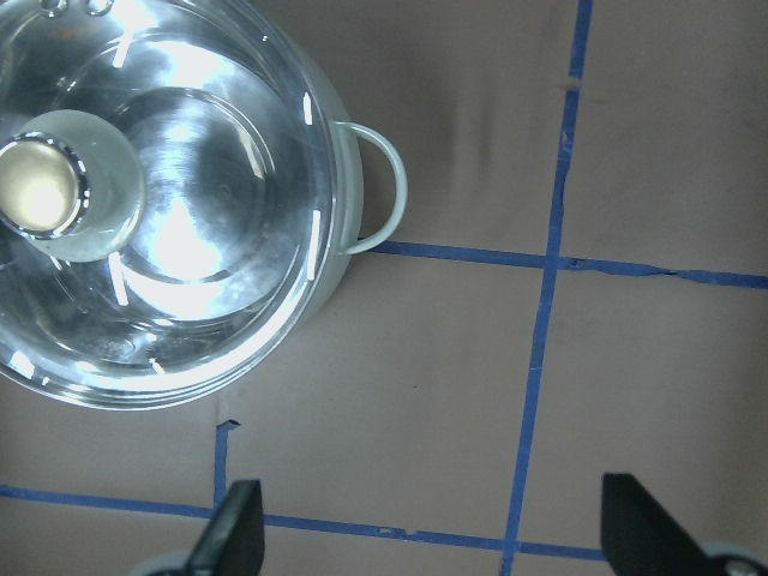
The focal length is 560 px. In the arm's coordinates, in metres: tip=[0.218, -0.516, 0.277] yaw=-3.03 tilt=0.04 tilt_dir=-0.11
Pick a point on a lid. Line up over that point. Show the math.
Lid: pixel (166, 153)
Spot straight below the gripper: (416, 325)
Error right in the picture ≈ -0.168 m
Error up in the picture ≈ 0.129 m
Picture right, in the arm's axes = (cos(yaw), sin(yaw)) = (cos(-3.03), sin(-3.03)) = (-0.994, -0.111)
Picture up, in the arm's axes = (-sin(yaw), cos(yaw)) = (0.111, -0.994)
Move = error right × picture right + error up × picture up = -0.168 × (-0.994, -0.111) + 0.129 × (0.111, -0.994) = (0.181, -0.110) m
New position = tip + move = (0.218, -0.516) + (0.181, -0.110) = (0.399, -0.626) m
Distance to move = √(0.181² + (-0.110)²) = 0.212 m
Lined up before the move (within 0.02 m)? 0.212 ≥ 0.02, so no
